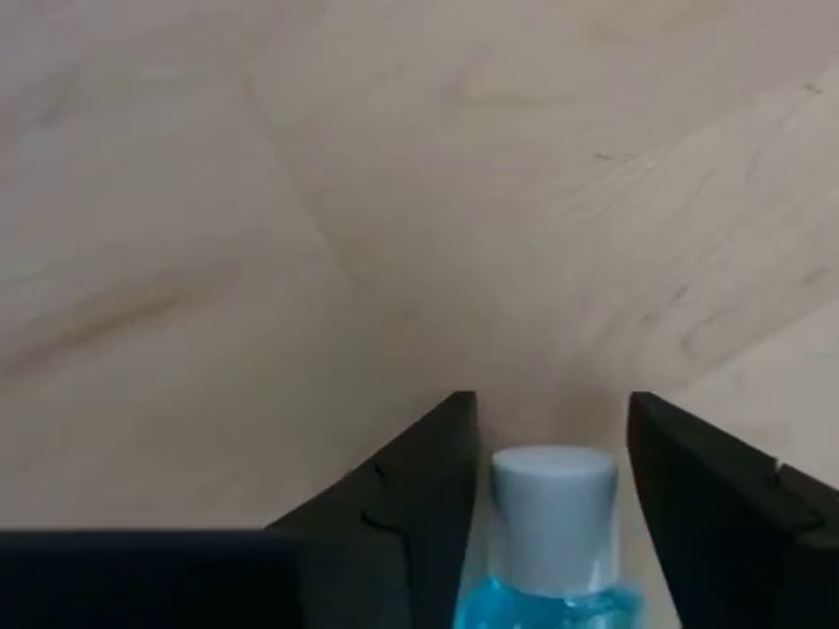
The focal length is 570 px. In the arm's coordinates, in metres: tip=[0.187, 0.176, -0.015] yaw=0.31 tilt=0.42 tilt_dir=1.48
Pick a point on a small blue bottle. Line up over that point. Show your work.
Small blue bottle: pixel (544, 523)
Spot straight below the gripper: (550, 414)
Offset right in the image ≈ -0.007 m
Offset up in the image ≈ -0.013 m
Image right, in the arm's axes = (cos(yaw), sin(yaw)) = (cos(0.31), sin(0.31)) = (0.952, 0.305)
Image up, in the arm's axes = (-sin(yaw), cos(yaw)) = (-0.305, 0.952)
Move = offset right * image right + offset up * image up = -0.007 * (0.952, 0.305) + (-0.013) * (-0.305, 0.952) = (-0.003, -0.015) m
Target = tip + move = (0.187, 0.176) + (-0.003, -0.015) = (0.184, 0.161) m
Distance to move = sqrt((-0.003)^2 + (-0.015)^2) = 0.015 m
Already lined up (within 0.02 m)? 0.015 < 0.02, so yes
